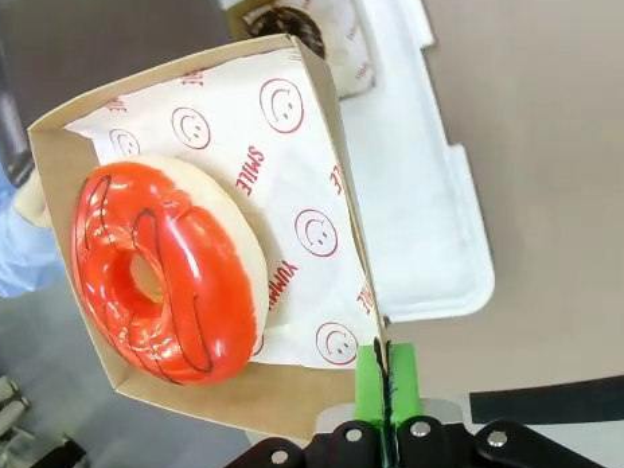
| depth reading for the donut seen at column 166, row 273 | 0.163 m |
| estimated 3D distance, the spot at column 518, row 218 to the donut seen at column 166, row 273 | 0.407 m |
| additional distance the spot at column 393, row 324 beyond the spot at column 464, row 109 | 0.127 m |
